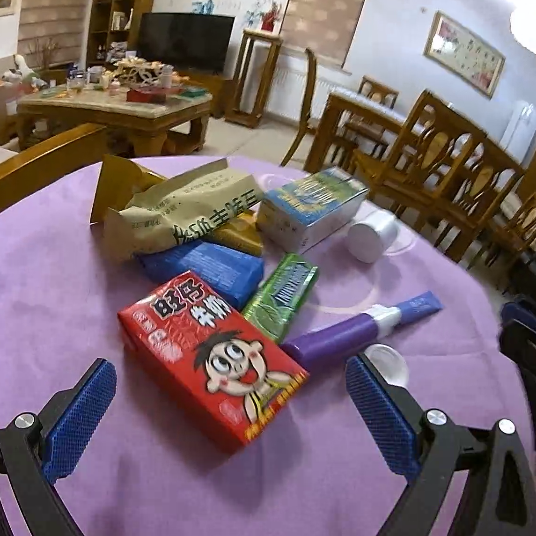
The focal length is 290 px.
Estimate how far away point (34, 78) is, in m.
1.83
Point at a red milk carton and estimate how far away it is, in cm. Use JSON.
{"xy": [209, 358], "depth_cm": 12.0}
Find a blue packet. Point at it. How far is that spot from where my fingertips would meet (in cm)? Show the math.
Where the fingertips would meet: pixel (231, 356), depth ≈ 13.1 cm
Blue packet: pixel (230, 272), depth ≈ 16.9 cm
Ahead = object depth - fingertip depth = 16.9 - 13.1 = 3.8 cm
Right of the fingertips ≈ 0.0 cm
Down from the fingertips ≈ -4.0 cm
Straight-line distance = √(ahead² + right² + down²) = √(3.8² + 0.0² + (-4.0)²) = 5.5 cm
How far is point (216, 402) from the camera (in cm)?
10.8
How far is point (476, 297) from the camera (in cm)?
25.7
